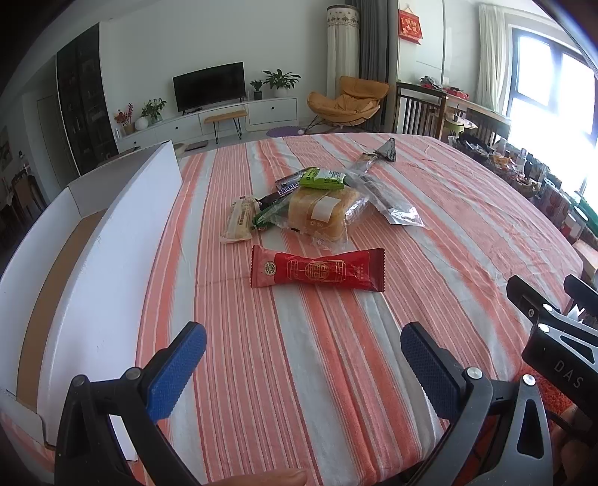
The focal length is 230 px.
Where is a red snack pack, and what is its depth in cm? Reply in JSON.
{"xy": [318, 270], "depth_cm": 21.3}
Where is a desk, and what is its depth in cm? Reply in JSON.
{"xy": [467, 209], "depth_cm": 33.3}
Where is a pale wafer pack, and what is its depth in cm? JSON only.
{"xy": [239, 221], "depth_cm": 28.4}
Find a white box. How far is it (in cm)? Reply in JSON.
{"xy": [112, 262], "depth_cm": 16.3}
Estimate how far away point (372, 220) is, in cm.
30.6
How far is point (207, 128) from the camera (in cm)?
224.4
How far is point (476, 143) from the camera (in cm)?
73.0
